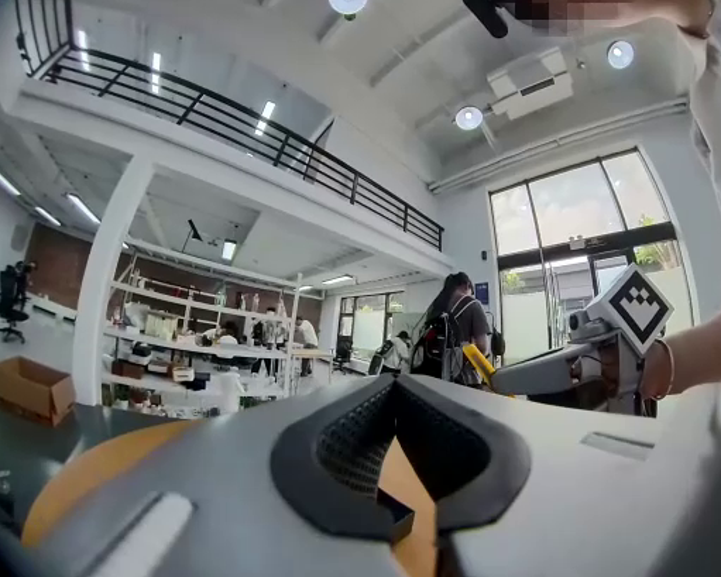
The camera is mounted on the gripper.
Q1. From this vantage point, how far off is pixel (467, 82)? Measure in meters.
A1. 2.75

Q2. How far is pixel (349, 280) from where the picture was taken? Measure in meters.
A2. 5.26

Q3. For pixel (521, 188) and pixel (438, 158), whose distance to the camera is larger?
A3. pixel (438, 158)

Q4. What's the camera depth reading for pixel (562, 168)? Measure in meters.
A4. 2.85

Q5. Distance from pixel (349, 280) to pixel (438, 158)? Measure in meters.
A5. 4.02

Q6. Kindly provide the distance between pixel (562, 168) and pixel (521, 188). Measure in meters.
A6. 1.02

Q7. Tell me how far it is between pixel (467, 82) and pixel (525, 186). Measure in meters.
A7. 2.57

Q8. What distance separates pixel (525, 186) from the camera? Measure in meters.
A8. 3.53

